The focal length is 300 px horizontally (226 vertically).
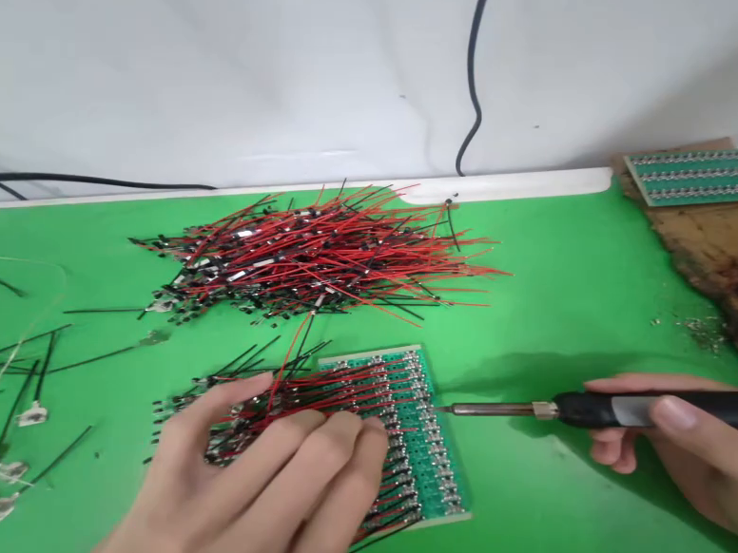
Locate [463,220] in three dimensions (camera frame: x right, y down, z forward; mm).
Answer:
(80, -62, 259)

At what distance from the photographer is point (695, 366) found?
0.662 ft

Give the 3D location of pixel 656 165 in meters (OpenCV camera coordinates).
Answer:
(0.249, -0.127, 0.267)

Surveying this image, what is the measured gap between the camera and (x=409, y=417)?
0.587ft

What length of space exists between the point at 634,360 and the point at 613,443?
3.63 inches

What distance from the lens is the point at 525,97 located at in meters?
0.24

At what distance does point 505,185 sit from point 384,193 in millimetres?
108

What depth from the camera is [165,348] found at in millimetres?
208

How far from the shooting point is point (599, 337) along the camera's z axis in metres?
0.21

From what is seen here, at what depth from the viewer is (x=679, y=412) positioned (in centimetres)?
12.1

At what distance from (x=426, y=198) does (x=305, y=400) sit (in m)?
0.23

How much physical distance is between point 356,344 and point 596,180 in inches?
11.25

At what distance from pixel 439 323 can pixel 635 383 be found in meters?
0.11

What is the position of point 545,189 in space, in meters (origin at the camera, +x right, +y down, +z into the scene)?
(0.155, -0.100, 0.271)

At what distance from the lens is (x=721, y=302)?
22.0 centimetres

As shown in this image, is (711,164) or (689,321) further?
(711,164)

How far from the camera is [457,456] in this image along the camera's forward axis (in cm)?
17.7

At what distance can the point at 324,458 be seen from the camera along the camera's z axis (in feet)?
0.33

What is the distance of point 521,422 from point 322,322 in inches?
6.30
